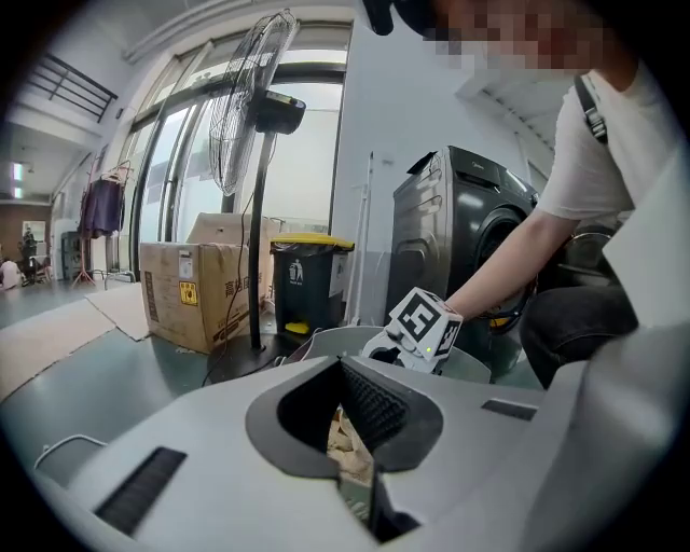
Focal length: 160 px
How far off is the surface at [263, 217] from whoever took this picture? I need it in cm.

98.3

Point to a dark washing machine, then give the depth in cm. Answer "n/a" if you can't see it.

[458, 233], 39.8cm

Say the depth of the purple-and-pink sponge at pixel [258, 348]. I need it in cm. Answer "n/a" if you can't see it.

n/a

